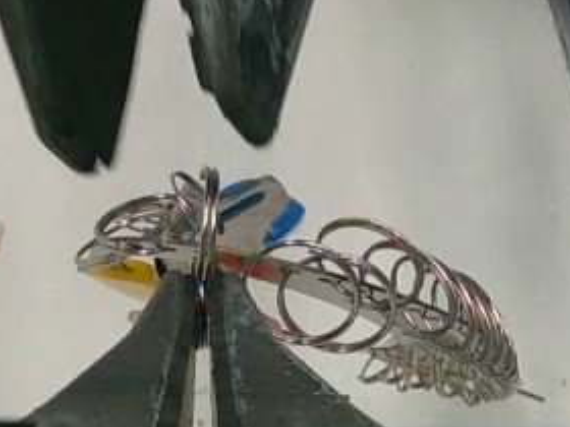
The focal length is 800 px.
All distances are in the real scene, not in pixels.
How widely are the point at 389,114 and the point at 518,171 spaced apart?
0.080m

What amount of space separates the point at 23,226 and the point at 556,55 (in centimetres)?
35.2

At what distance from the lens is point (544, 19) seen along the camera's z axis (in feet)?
1.491

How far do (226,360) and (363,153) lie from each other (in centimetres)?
37.4

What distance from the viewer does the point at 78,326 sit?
49.5 cm

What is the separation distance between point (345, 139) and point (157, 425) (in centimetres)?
40.3

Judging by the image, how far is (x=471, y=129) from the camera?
0.448 metres

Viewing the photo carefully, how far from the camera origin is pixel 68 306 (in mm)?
502

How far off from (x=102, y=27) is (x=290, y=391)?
0.217 feet

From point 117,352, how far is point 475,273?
34.2cm

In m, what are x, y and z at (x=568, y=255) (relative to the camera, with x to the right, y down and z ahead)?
(0.139, 0.020, 0.409)

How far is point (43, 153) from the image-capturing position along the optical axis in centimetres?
55.1

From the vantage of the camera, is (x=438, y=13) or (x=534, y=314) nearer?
(x=534, y=314)

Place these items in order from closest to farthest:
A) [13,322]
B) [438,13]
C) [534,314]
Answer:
[534,314], [438,13], [13,322]

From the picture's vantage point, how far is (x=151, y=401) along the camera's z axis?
85 mm

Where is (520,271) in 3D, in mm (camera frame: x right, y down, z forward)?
(117, 29, 414)

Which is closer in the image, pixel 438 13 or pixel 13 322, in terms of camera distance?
pixel 438 13

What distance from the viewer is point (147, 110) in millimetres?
531

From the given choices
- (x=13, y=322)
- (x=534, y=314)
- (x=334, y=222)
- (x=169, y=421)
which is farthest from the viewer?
(x=13, y=322)

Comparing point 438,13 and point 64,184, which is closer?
point 438,13

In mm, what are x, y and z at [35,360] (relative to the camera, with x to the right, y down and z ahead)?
(-159, 94, 497)

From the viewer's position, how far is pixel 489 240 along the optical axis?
42.4 cm

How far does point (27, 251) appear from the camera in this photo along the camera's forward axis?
528 millimetres
